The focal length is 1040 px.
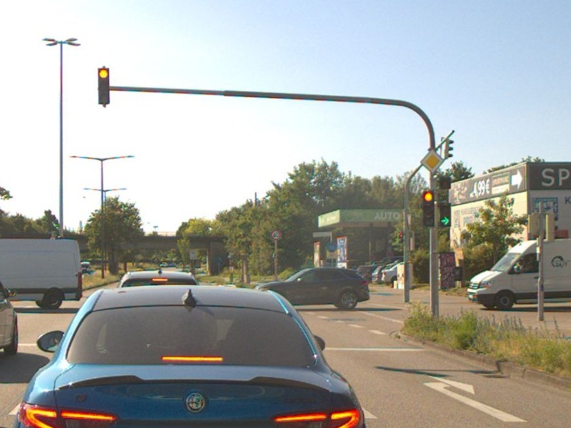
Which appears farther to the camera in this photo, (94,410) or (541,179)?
(541,179)

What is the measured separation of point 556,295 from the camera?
1564 inches

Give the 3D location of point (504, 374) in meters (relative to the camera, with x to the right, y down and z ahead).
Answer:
(3.43, 2.42, 16.62)

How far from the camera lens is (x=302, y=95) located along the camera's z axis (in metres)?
25.1

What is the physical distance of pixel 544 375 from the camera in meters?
15.6

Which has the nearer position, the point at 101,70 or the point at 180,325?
the point at 180,325

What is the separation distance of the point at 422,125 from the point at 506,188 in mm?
36440

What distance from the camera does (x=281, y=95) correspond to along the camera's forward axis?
82.0 feet

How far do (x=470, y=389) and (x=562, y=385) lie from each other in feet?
5.12

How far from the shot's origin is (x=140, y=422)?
448 centimetres

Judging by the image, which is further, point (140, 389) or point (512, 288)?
point (512, 288)

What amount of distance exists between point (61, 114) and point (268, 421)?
58.0m

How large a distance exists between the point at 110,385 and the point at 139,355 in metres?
0.43

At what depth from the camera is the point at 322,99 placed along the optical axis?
25122 mm

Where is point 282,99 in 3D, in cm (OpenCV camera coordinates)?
(-8, -261, 2503)

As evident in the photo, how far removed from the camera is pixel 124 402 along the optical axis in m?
4.49

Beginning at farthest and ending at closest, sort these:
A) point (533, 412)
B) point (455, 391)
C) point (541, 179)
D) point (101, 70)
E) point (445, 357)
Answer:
point (541, 179) → point (101, 70) → point (445, 357) → point (455, 391) → point (533, 412)

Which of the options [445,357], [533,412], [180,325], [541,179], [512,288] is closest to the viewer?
[180,325]

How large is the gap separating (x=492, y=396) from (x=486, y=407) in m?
1.21

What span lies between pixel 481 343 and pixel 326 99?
8082mm

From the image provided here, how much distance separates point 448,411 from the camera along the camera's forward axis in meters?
11.9

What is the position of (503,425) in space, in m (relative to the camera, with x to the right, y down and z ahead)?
(2.26, 2.09, 10.90)

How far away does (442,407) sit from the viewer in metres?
12.2
